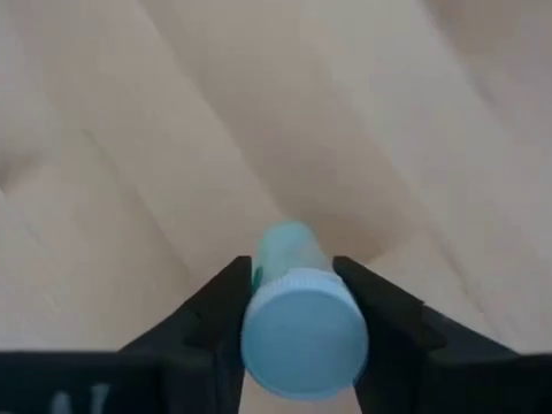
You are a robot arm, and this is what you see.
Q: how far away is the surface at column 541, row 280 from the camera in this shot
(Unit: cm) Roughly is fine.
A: ~16 cm
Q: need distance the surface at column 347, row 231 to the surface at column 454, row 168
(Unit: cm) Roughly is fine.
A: ~5 cm
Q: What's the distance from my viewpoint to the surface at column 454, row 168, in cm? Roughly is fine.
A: ~15 cm
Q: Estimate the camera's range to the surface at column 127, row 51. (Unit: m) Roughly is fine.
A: ~0.15 m
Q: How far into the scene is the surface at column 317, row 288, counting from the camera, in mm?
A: ~74 mm
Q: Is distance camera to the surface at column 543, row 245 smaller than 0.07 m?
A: no
